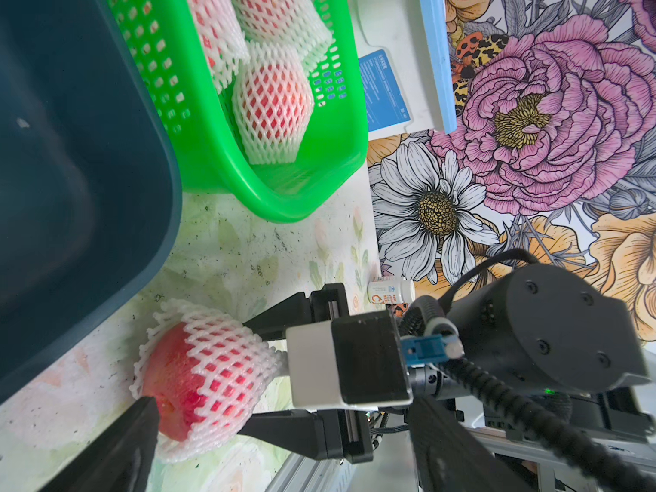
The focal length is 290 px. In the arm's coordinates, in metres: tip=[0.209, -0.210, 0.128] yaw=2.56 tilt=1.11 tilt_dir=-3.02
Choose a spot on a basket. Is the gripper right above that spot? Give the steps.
Basket: pixel (148, 29)
Where the gripper would land: (102, 365)
Error right in the picture ≈ -0.026 m (measured in the arm's xy plane; from this camera angle, the point appears right of the landing spot)
Error up in the picture ≈ 0.142 m
Picture right, in the arm's axes = (cos(yaw), sin(yaw)) = (cos(2.56), sin(2.56)) = (-0.836, 0.549)
Picture up, in the arm's axes = (-sin(yaw), cos(yaw)) = (-0.549, -0.836)
Move = error right × picture right + error up × picture up = -0.026 × (-0.836, 0.549) + 0.142 × (-0.549, -0.836) = (-0.056, -0.133) m
New position = tip + move = (0.209, -0.210) + (-0.056, -0.133) = (0.153, -0.343) m
Length of the move = √((-0.056)² + (-0.133)²) = 0.144 m
Lined up (within 0.02 m)? 0.144 ≥ 0.02, so no
